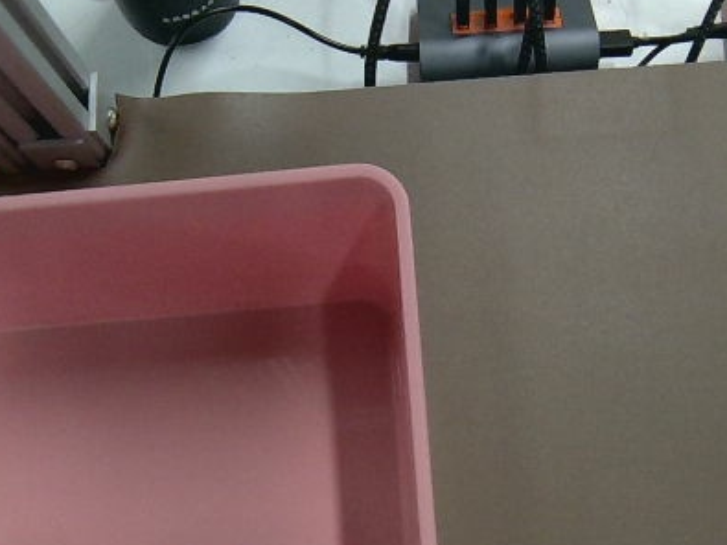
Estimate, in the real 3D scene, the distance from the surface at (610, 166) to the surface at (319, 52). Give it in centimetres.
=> 21.3 cm
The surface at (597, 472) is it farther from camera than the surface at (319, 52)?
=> no
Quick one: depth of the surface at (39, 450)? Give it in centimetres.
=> 33.0 cm
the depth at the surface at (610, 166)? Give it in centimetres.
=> 35.1 cm
